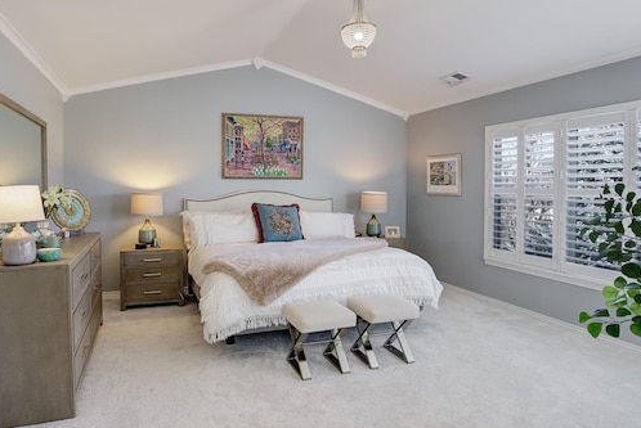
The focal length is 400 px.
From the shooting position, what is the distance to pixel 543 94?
409 cm

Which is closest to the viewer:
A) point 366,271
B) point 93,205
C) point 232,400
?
point 232,400

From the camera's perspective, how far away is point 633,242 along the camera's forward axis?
0.94 meters

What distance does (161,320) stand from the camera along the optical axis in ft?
12.7

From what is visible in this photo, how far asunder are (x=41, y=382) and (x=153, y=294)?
2.07 meters

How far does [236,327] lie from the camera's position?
3096mm

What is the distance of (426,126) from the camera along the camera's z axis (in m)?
5.61

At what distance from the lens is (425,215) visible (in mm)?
5699

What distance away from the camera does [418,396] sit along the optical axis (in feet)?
8.74

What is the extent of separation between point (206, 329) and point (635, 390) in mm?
2929

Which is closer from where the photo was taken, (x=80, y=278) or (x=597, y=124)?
(x=80, y=278)

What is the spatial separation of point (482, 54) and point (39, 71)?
13.3 ft

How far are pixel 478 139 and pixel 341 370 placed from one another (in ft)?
10.7

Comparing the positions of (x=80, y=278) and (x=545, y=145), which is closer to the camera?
(x=80, y=278)

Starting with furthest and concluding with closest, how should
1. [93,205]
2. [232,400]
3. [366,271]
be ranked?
[93,205]
[366,271]
[232,400]

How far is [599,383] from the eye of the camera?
9.55ft

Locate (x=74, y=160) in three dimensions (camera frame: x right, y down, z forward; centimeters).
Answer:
(-281, -61, 432)

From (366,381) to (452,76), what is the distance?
3300 millimetres

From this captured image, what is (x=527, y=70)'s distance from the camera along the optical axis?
4.01 metres

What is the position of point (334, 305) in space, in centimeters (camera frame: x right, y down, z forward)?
(9, 68, 308)

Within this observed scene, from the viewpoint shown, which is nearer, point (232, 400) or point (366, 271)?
point (232, 400)

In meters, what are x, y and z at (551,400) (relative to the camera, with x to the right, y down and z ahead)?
(1.42, 1.15, 2.67)

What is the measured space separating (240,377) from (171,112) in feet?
10.7
